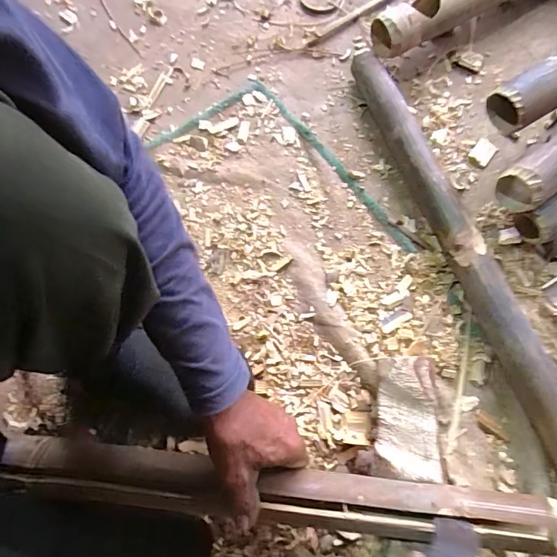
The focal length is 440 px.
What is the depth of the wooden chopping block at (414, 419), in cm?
51.8
